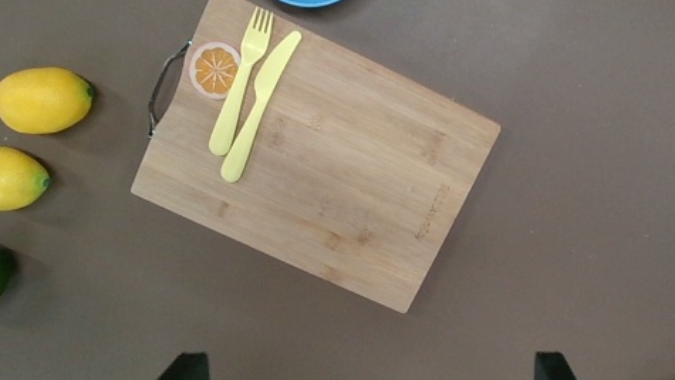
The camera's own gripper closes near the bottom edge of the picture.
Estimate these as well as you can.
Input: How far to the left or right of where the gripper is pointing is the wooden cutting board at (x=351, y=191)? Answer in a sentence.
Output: The left-right offset of the wooden cutting board at (x=351, y=191) with respect to the end effector is 5.1 cm to the left.
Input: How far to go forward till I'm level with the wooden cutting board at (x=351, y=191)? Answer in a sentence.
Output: Moving straight along its axis, the tool tip reaches the level of the wooden cutting board at (x=351, y=191) after 42.9 cm.
